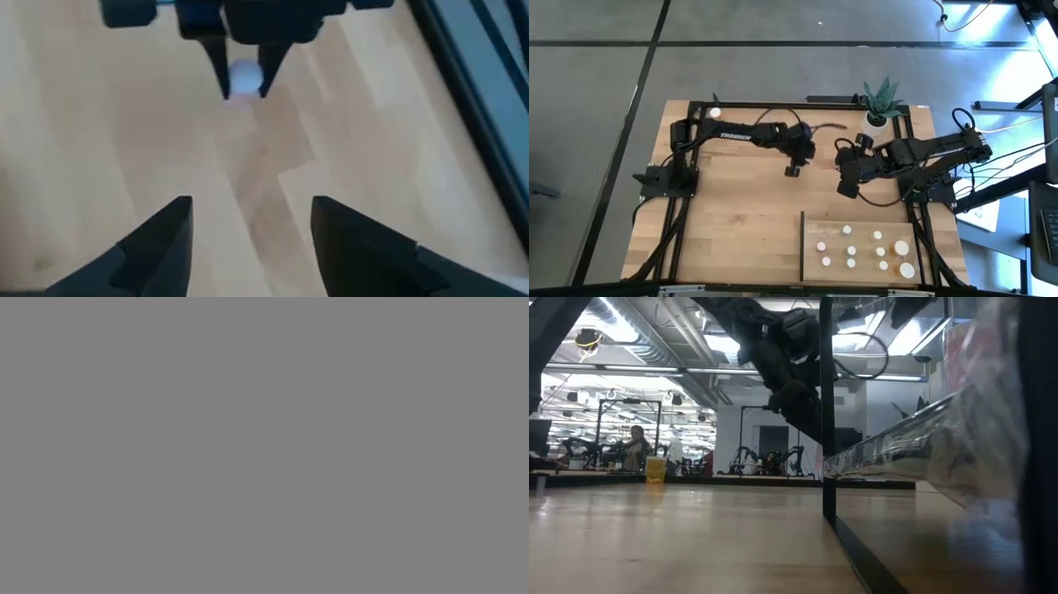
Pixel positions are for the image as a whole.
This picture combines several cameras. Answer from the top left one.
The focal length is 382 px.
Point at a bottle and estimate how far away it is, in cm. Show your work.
Location: (244, 76)
Edges: (245, 58), (247, 93)
Span in pixels = √((247 − 245)² + (93 − 58)²) = 35 px
Real span ≈ 2.6 cm
Distance = focal length × real span / span in pixels = 382 × 2.6 / 35 = 28.4 cm
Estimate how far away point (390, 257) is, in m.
0.07
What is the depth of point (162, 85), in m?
0.38
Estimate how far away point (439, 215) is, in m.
0.41
